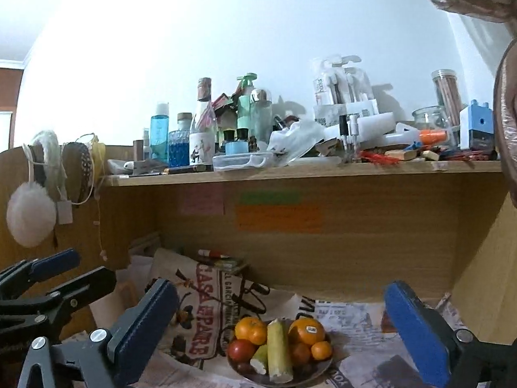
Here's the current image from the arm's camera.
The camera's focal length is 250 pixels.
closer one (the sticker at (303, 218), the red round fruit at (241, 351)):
the red round fruit
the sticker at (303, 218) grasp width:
6.3 cm
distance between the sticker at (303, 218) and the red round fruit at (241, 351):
30.7 cm
